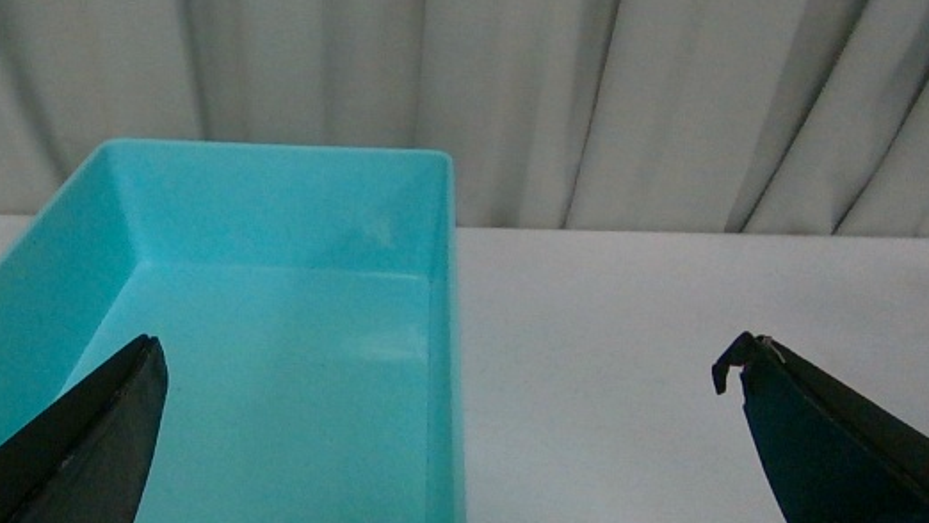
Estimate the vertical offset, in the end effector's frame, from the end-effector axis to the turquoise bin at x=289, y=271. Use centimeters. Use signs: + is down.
24.4

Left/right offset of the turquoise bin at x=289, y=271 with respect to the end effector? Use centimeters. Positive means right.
-7.3

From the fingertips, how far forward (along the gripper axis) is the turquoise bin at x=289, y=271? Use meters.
0.348

